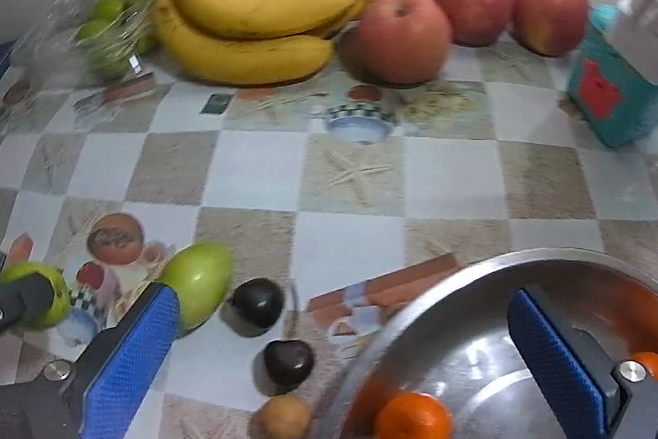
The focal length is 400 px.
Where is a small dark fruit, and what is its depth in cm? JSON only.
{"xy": [258, 300], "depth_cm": 19.9}
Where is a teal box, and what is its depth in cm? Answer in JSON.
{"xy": [619, 105], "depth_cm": 22.9}
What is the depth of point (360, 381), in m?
0.163
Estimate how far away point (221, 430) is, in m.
0.179
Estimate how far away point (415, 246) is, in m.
0.231
